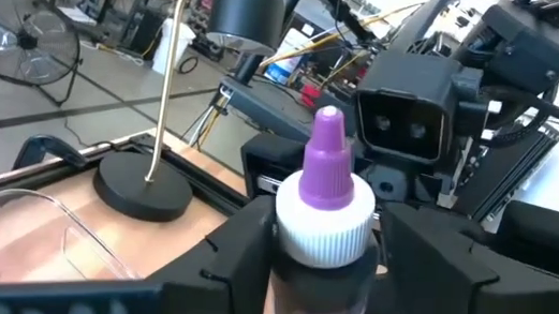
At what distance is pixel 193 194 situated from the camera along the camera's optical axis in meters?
0.74

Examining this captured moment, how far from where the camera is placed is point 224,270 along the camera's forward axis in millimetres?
62

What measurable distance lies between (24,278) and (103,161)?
10.54 inches

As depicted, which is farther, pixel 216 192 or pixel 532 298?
pixel 216 192

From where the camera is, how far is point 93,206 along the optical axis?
0.56 meters

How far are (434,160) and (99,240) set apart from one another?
0.47m

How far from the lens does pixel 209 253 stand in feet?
0.23

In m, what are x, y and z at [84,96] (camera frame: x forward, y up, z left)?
(2.752, 0.464, 1.504)

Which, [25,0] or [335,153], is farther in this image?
[25,0]

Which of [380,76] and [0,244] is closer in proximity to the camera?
[380,76]

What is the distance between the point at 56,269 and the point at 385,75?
1.443 feet

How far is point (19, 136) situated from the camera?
2034 mm

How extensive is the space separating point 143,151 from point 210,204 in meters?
0.18

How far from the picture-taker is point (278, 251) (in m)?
0.10

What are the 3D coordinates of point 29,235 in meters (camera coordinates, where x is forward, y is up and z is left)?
(0.452, -0.098, 0.314)

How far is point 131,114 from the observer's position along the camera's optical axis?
115.99 inches

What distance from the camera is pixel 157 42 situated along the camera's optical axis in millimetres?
3972

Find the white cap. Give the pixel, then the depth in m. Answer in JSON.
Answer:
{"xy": [326, 219], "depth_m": 0.095}
